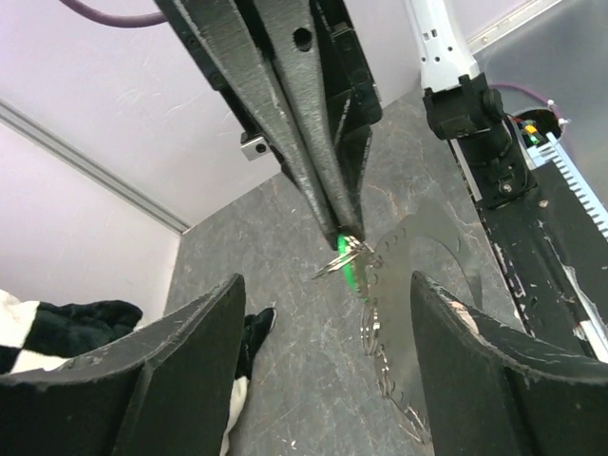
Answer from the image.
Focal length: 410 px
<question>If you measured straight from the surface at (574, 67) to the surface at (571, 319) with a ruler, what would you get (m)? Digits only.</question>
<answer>0.394</answer>
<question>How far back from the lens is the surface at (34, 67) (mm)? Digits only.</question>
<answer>822</answer>
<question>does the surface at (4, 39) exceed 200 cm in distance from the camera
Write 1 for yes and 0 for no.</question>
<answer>0</answer>
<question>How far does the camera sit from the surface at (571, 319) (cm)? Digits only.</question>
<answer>41.3</answer>
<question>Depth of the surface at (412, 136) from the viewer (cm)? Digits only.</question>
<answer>72.9</answer>
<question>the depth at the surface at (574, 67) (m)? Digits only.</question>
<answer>0.581</answer>
